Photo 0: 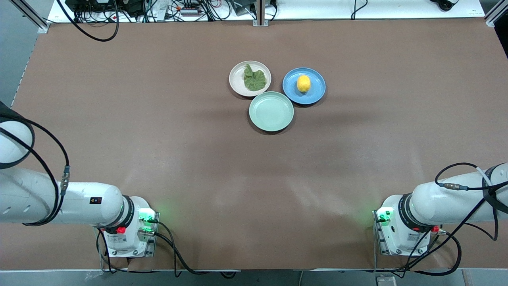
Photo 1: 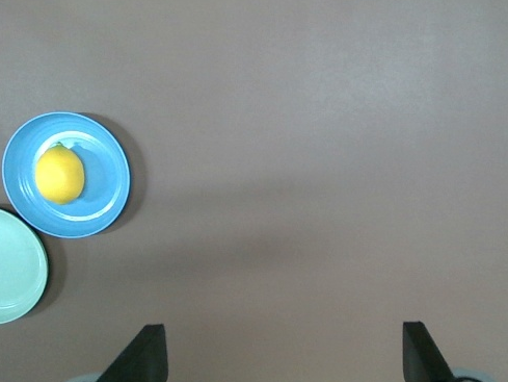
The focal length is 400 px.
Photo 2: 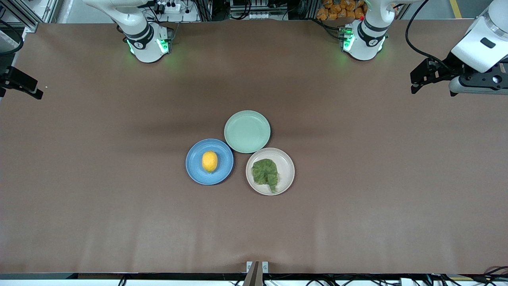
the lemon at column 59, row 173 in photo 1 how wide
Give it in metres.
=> 0.08 m
